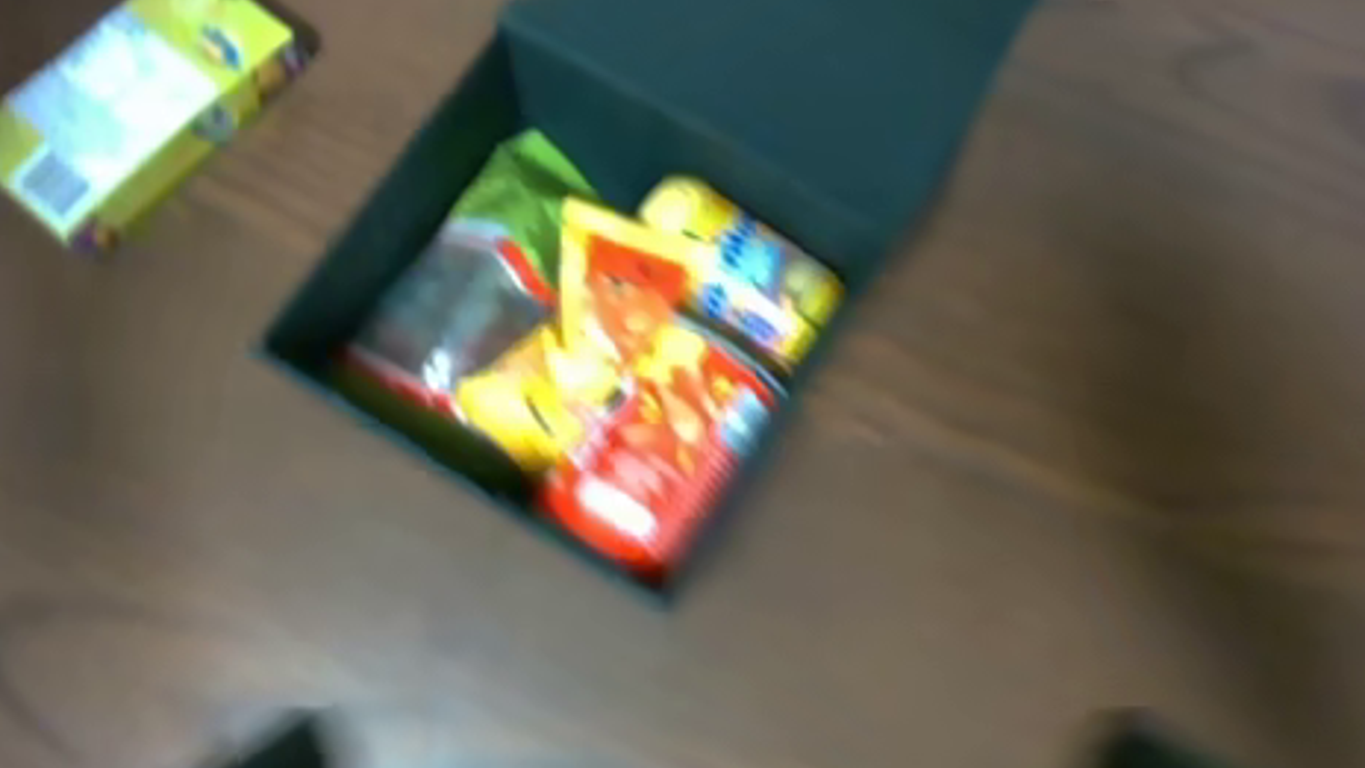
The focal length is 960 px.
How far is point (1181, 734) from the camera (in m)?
0.434
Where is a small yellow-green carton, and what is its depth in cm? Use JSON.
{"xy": [169, 77], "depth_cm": 45.7}
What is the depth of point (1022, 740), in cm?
43.1
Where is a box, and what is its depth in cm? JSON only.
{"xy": [763, 51], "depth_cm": 45.4}
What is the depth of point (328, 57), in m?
0.499
